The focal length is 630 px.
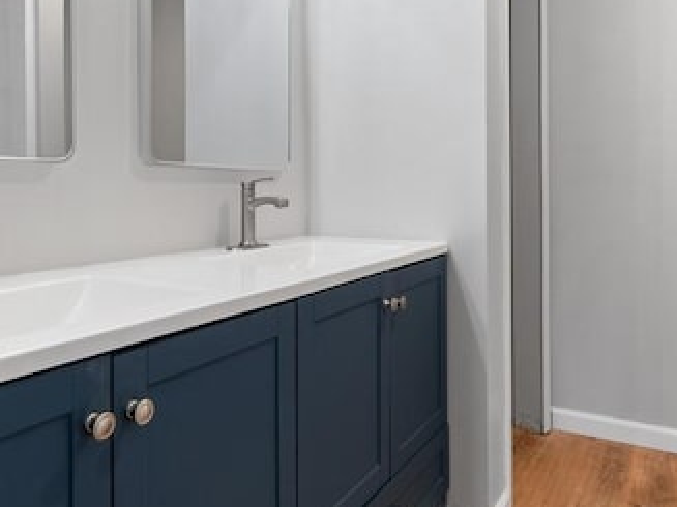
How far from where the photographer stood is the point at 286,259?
65.2 inches

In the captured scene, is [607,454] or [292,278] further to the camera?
[607,454]

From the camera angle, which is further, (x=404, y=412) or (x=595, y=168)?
(x=595, y=168)

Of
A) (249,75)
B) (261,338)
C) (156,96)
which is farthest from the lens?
(249,75)

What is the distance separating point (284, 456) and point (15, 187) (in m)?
0.72

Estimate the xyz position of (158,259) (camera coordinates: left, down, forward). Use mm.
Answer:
(424, 11, 1496)

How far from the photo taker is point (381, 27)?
1.93 m

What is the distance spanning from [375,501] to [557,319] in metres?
1.55

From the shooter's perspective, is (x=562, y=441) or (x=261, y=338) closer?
(x=261, y=338)

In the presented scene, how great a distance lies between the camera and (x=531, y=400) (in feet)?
9.03

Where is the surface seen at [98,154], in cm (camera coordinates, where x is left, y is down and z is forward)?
(53, -22, 138)

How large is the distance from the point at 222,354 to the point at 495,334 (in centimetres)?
116

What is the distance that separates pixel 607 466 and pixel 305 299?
178 centimetres

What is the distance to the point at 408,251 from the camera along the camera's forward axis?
1634 mm

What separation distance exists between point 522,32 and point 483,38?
38.0 inches

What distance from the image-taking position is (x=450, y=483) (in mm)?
1968

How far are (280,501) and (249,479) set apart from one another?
12 cm

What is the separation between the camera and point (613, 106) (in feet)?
8.34

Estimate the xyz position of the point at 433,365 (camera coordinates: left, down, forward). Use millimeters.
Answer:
(-265, 305, 1814)

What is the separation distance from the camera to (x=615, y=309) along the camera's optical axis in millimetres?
2639

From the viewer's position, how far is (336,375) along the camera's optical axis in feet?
4.34

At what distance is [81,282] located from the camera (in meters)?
1.18

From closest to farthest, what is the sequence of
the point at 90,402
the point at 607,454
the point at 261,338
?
the point at 90,402
the point at 261,338
the point at 607,454
